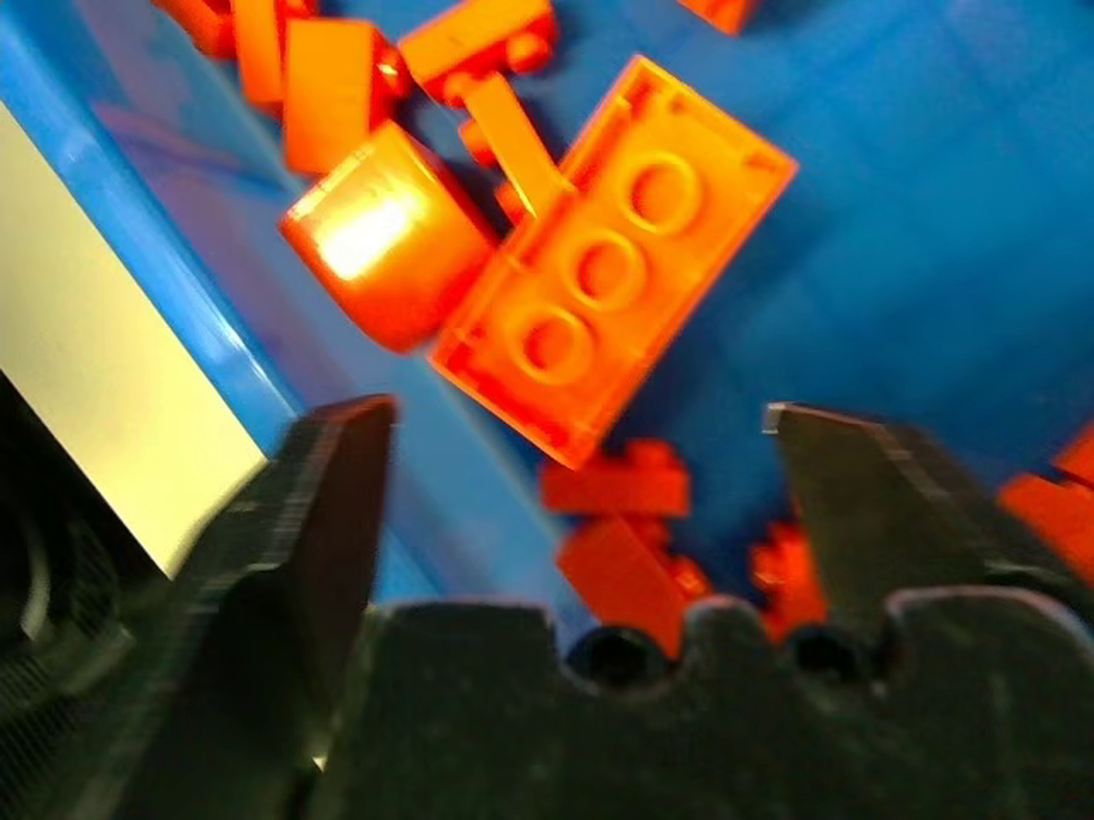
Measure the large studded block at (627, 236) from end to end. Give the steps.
True size ≈ 5.9 cm
Edges: (499, 416), (718, 110)
Size in the image = √((718 − 499)² + (416 − 110)²) = 376 px
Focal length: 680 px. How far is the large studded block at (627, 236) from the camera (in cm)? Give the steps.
Depth = focal length × true size / size in the image = 680 × 5.9 / 376 = 10.7 cm
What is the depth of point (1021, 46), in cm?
13.3
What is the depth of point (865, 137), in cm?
13.8
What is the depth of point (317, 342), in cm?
11.4
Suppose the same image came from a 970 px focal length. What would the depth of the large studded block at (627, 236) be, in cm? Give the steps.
Depth = focal length × true size / size in the image = 970 × 5.9 / 376 = 15.2 cm
